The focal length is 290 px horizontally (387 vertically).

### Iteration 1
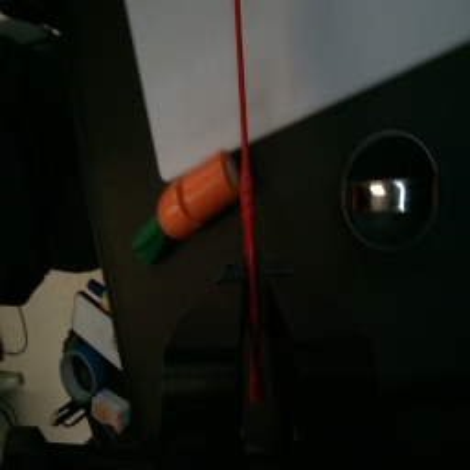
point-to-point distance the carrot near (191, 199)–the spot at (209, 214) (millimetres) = 17
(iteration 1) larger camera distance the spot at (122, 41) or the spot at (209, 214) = spot at (122, 41)

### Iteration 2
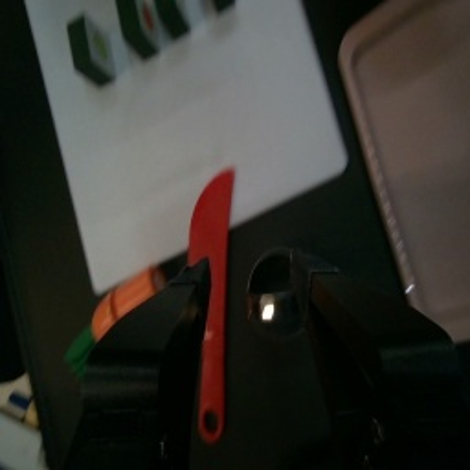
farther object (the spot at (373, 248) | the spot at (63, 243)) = spot at (63, 243)

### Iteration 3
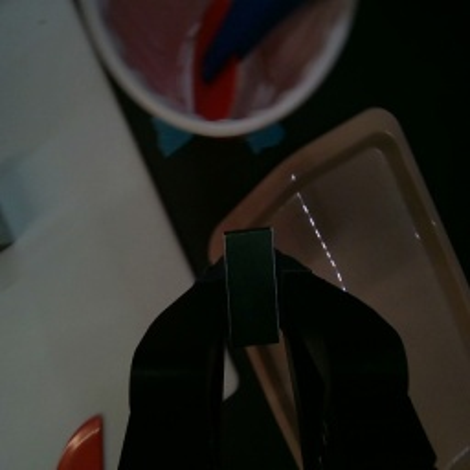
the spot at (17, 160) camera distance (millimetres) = 204
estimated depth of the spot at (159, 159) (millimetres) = 204

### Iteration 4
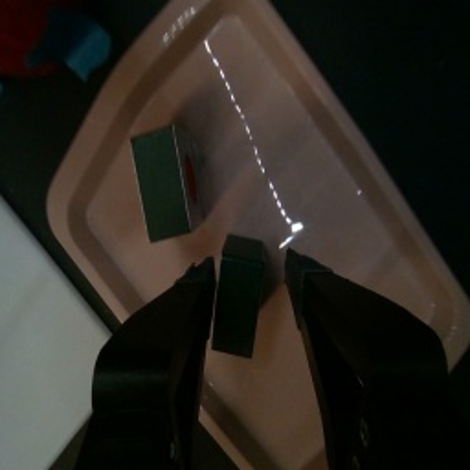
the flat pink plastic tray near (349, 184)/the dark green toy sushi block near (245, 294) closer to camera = dark green toy sushi block
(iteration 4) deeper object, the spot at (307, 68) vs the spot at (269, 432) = spot at (269, 432)
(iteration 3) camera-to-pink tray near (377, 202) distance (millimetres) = 204
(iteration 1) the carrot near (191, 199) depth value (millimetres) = 222
